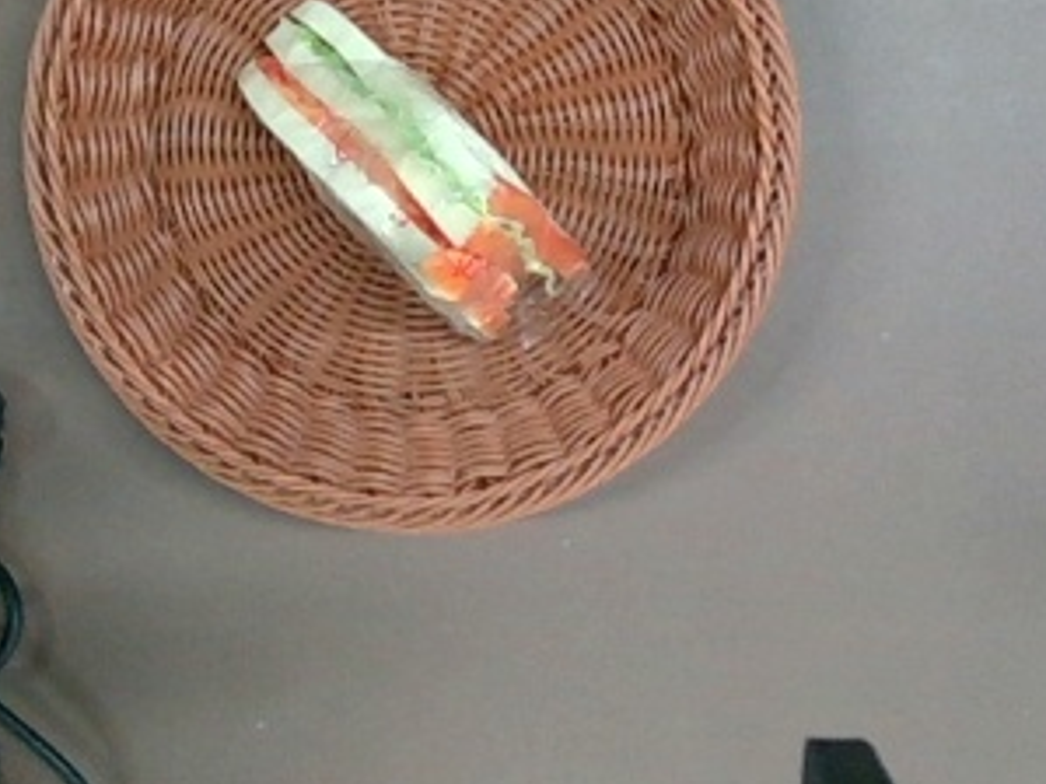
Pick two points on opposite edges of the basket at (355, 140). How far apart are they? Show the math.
Actual span ≈ 29.0 cm
Opposite edges: (26, 140), (795, 140)
Span in the image = 795 - 26 = 769 px
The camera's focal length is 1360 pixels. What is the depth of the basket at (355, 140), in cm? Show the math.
Distance from the camera = focal length * actual span / span in the image = 1360 * 29.0 / 769 = 51.3 cm
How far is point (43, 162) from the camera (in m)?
0.517
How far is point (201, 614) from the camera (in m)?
0.593
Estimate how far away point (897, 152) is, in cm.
56.0
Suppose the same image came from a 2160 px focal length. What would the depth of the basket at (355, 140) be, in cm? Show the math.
Distance from the camera = focal length * actual span / span in the image = 2160 * 29.0 / 769 = 81.5 cm
